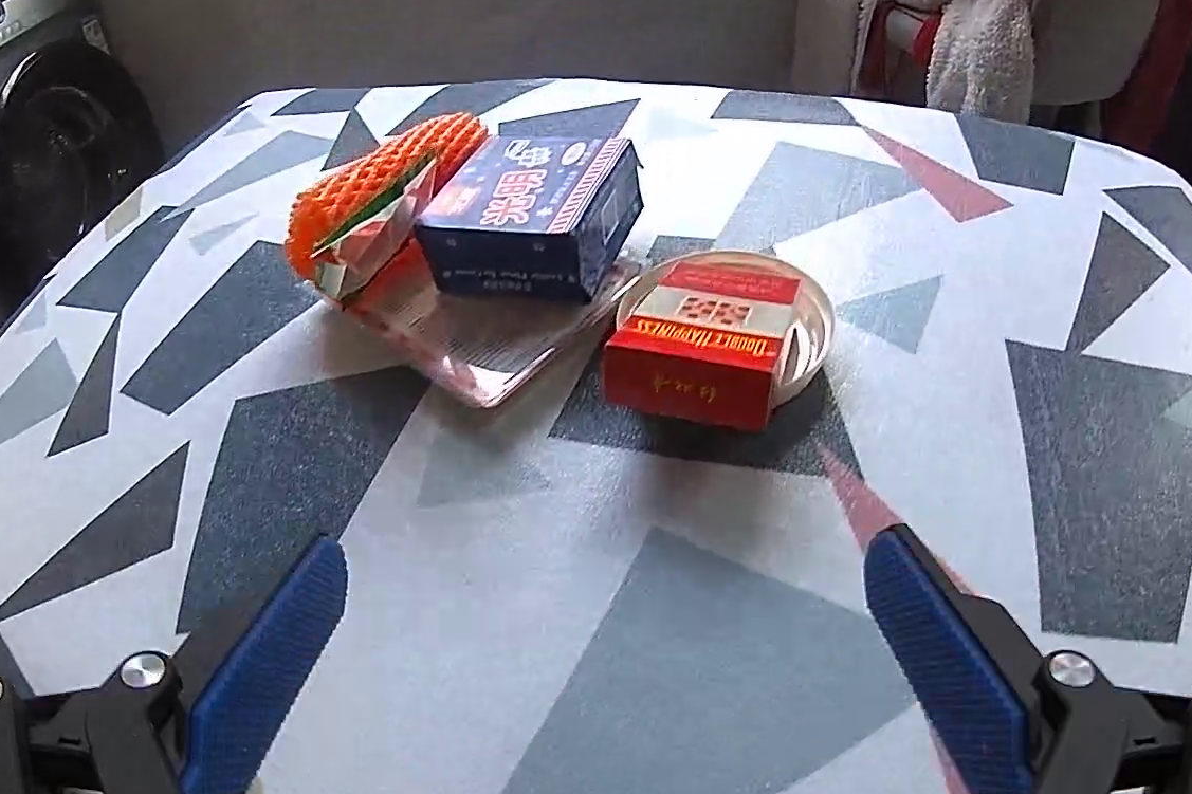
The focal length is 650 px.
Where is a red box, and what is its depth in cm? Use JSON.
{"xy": [698, 352], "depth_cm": 20.4}
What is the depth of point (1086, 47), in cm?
64.3
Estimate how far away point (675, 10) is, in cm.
109.6
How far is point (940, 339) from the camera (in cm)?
26.0
